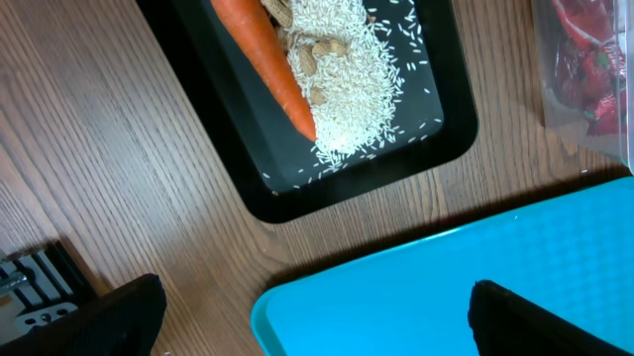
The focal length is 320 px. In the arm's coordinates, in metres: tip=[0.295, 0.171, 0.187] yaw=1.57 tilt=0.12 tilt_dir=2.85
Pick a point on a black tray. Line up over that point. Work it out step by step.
Black tray: at (241, 114)
Going straight down, the gripper lands at: (310, 142)
Offset right in the picture: about -0.057 m
Offset up in the picture: about 0.024 m
Picture right, in the arm's axes = (cos(yaw), sin(yaw)) = (cos(1.57), sin(1.57)) = (0.001, 1.000)
Picture up, in the arm's axes = (-sin(yaw), cos(yaw)) = (-1.000, 0.001)
Move = offset right * picture right + offset up * picture up = -0.057 * (0.001, 1.000) + 0.024 * (-1.000, 0.001) = (-0.024, -0.057) m
Target = tip + move = (0.295, 0.171) + (-0.024, -0.057) = (0.271, 0.114) m
Length of the move = sqrt((-0.024)^2 + (-0.057)^2) = 0.062 m
Already lined up (within 0.02 m)? 0.062 >= 0.02, so no
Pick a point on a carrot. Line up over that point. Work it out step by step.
Carrot: at (243, 16)
Going straight down, the gripper lands at: (310, 142)
Offset right in the picture: about -0.045 m
Offset up in the picture: about 0.094 m
Picture right, in the arm's axes = (cos(yaw), sin(yaw)) = (cos(1.57), sin(1.57)) = (0.001, 1.000)
Picture up, in the arm's axes = (-sin(yaw), cos(yaw)) = (-1.000, 0.001)
Move = offset right * picture right + offset up * picture up = -0.045 * (0.001, 1.000) + 0.094 * (-1.000, 0.001) = (-0.094, -0.045) m
Target = tip + move = (0.295, 0.171) + (-0.094, -0.045) = (0.201, 0.126) m
Length of the move = sqrt((-0.094)^2 + (-0.045)^2) = 0.104 m
Already lined up (within 0.02 m)? 0.104 >= 0.02, so no
